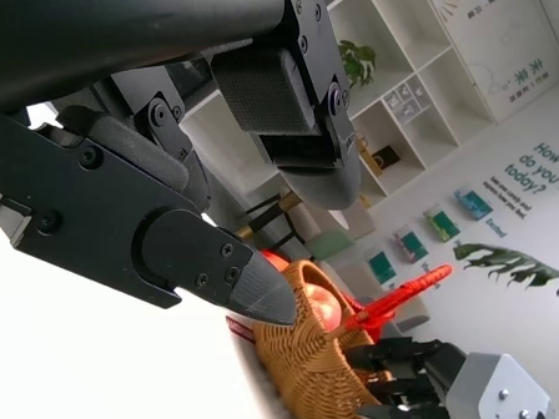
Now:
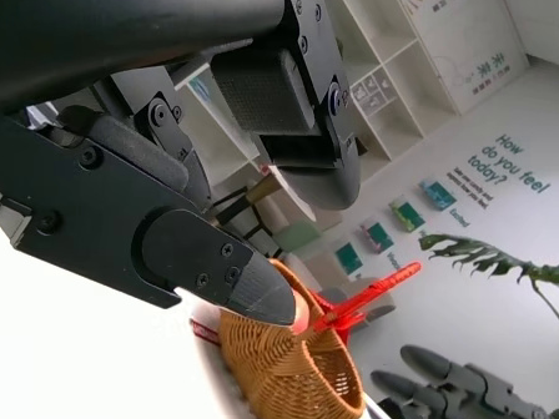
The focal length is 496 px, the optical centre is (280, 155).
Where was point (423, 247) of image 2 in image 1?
[458, 257]
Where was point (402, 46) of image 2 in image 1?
[436, 54]
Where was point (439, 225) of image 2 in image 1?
[475, 234]
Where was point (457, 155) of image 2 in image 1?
[493, 163]
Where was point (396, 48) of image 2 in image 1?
[430, 55]
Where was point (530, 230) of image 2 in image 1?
out of view
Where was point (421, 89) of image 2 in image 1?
[456, 96]
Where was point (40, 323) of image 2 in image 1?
[90, 312]
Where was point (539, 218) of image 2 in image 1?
out of view
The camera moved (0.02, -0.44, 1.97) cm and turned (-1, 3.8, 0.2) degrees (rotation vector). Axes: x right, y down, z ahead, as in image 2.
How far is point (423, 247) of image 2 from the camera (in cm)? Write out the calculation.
Match in image 1: (458, 257)
Lens distortion: small
Without the rotation = (458, 257) rotated by (1, -3.8, -0.2) degrees = (421, 245)
Disparity in x = 421 - 423 = -2 px, too small to triangulate
Depth ≈ 223.6 cm
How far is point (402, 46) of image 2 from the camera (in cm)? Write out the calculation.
Match in image 1: (436, 54)
Lens distortion: small
Without the rotation = (436, 54) rotated by (1, -3.8, -0.2) degrees = (401, 46)
Disparity in x = 401 - 402 = -1 px, too small to triangulate
Depth ≈ 401.6 cm
